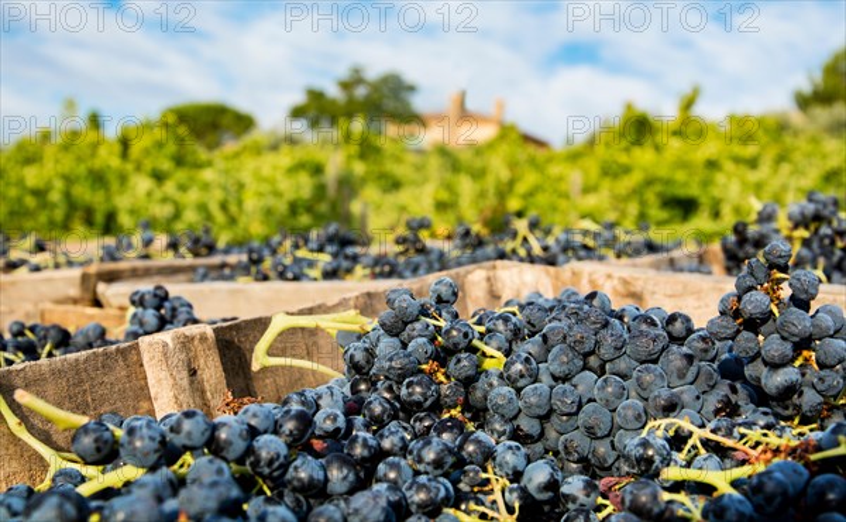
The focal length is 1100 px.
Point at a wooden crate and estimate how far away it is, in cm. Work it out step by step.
Position in the image: (241, 294)
Edges: (97, 296), (399, 282)
Span in pixels = sqrt((399 - 97)^2 + (296 - 282)^2) = 302 px
Actual span ≈ 33.0 cm
Distance from the camera = focal length * actual span / span in pixels = 1100 * 33.0 / 302 = 120.2 cm
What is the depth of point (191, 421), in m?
0.71
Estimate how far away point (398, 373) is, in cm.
81.5
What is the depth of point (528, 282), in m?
1.15
